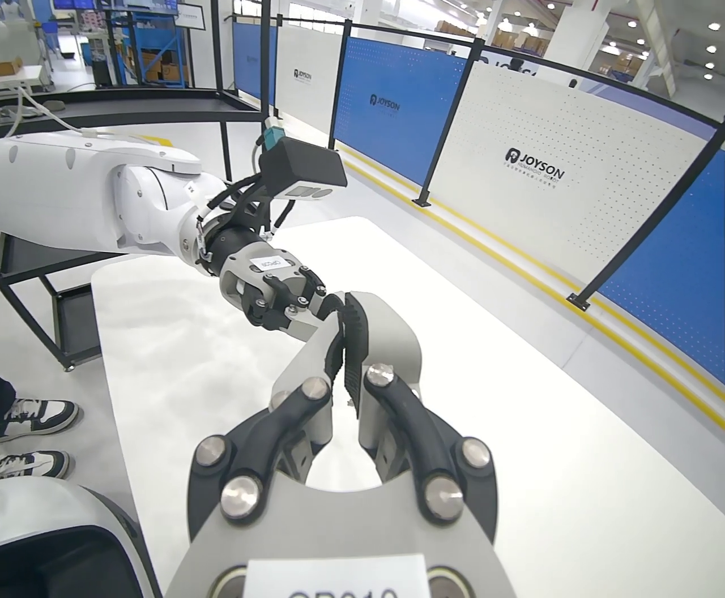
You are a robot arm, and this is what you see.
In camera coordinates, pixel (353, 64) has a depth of 2.17m.
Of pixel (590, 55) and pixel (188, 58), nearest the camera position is pixel (590, 55).
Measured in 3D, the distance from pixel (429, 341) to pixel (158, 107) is 0.84m.
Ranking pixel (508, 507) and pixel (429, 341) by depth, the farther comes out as pixel (429, 341).
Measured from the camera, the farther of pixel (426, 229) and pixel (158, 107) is pixel (426, 229).
